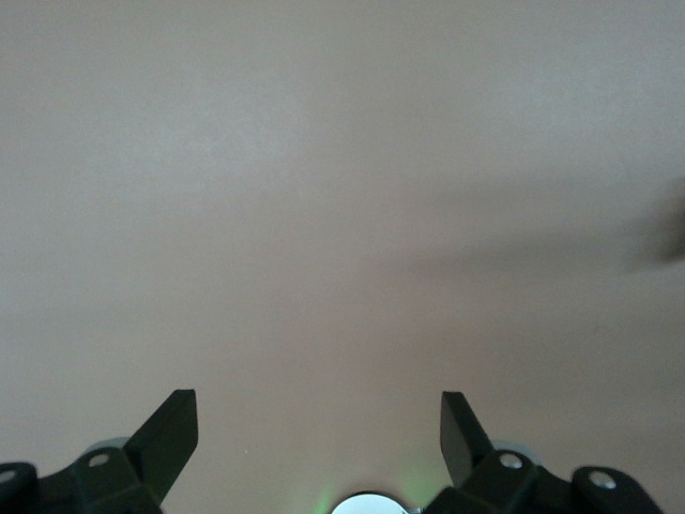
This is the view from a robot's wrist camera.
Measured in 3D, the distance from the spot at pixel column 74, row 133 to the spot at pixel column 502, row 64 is 60.8 centimeters.
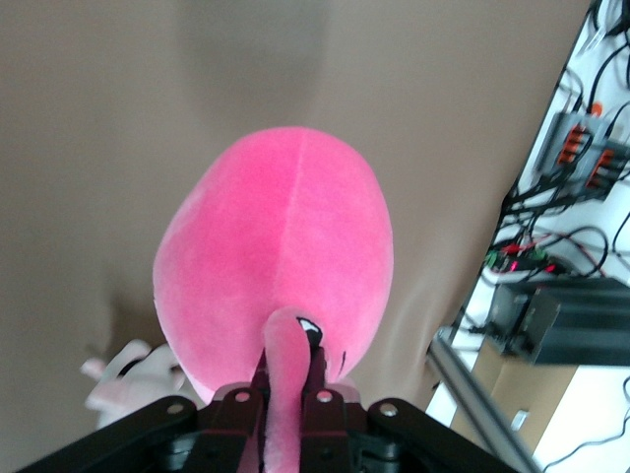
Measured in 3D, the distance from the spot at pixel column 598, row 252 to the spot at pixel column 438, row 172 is 36.6 centimeters.
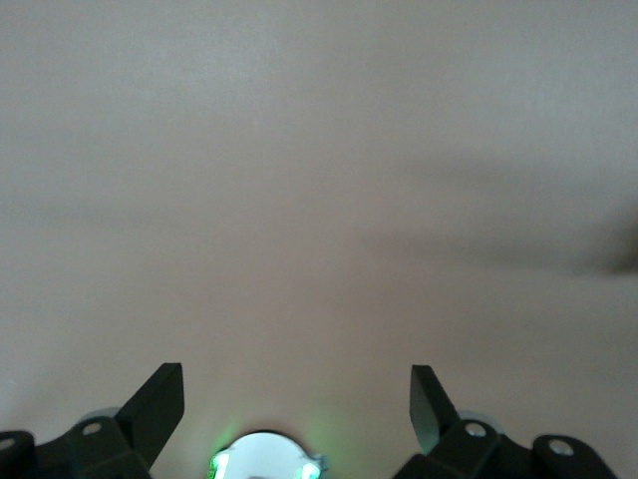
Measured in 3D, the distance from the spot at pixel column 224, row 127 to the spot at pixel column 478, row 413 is 57.4 centimeters.
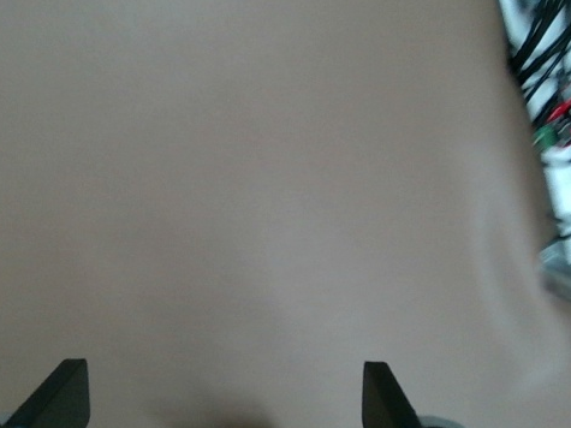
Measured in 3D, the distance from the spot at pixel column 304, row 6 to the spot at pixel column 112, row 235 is 33.4 centimeters.
